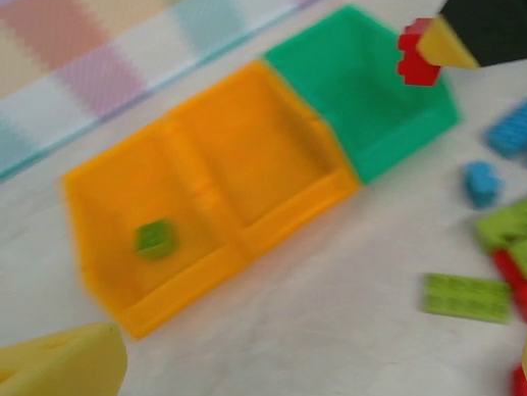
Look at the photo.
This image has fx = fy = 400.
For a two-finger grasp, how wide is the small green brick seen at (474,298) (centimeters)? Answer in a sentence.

It measures about 3.1 cm.

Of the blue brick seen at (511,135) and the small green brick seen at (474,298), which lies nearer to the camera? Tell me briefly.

Should be the small green brick.

